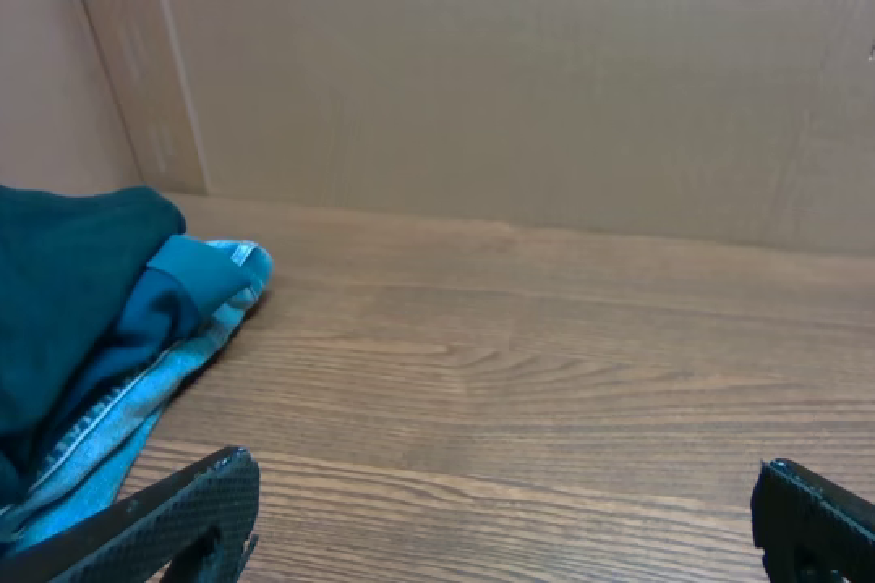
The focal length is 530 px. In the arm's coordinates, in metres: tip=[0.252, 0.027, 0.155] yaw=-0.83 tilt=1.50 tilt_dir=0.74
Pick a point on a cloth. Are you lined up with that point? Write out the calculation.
Cloth: pixel (75, 243)
Spot straight below the gripper: below the picture
Error right in the picture: about -0.233 m
Error up in the picture: about 0.193 m
Picture right, in the arm's axes = (cos(yaw), sin(yaw)) = (cos(-0.83), sin(-0.83)) = (0.675, -0.738)
Picture up, in the arm's axes = (-sin(yaw), cos(yaw)) = (0.738, 0.675)
Move = error right * picture right + error up * picture up = -0.233 * (0.675, -0.738) + 0.193 * (0.738, 0.675) = (-0.015, 0.302) m
Goal = tip + move = (0.252, 0.027) + (-0.015, 0.302) = (0.237, 0.329) m
Length of the move = sqrt((-0.015)^2 + 0.302^2) = 0.302 m
Lined up (within 0.02 m)? 0.302 >= 0.02, so no
